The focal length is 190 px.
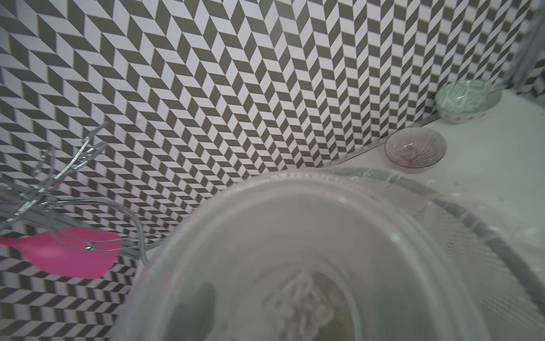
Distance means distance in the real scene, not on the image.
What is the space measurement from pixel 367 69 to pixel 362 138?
0.174 m

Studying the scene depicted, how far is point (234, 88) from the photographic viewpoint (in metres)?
0.373

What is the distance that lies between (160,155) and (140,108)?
0.106m

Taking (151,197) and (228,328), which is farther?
(151,197)

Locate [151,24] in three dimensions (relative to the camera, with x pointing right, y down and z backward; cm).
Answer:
(-20.0, -21.8, -28.7)

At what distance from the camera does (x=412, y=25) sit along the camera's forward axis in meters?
0.358

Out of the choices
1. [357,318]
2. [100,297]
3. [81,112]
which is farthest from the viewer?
[100,297]

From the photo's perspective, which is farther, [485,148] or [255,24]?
[485,148]

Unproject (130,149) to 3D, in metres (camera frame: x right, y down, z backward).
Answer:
(-0.332, -0.060, -0.411)

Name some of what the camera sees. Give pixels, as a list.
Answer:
- jar (294, 236)

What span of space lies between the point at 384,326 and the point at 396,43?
46.8 centimetres

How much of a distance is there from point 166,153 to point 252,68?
26.6cm

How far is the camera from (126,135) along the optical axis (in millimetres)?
388

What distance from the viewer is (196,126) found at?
409mm

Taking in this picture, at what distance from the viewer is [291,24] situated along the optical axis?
320 millimetres

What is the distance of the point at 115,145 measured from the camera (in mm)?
397

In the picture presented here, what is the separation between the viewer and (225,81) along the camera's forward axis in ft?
1.185

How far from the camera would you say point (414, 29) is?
363mm
